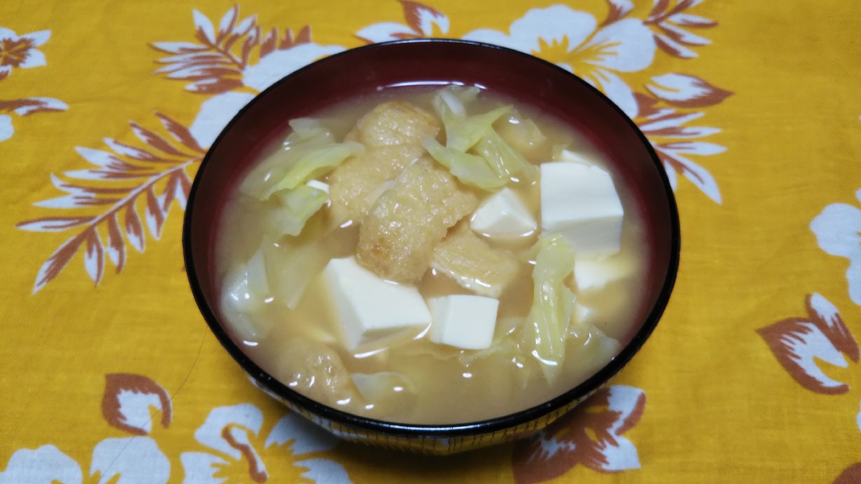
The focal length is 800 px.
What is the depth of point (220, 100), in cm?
27.5
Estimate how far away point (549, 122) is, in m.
0.235
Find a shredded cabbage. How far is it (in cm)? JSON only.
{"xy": [551, 303], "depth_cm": 19.4}
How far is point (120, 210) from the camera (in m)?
0.248
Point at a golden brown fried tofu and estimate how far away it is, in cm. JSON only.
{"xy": [411, 221], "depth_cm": 19.8}
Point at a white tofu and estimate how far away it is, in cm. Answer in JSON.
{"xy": [372, 303], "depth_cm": 19.4}
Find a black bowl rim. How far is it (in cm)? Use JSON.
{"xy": [437, 428], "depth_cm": 16.3}
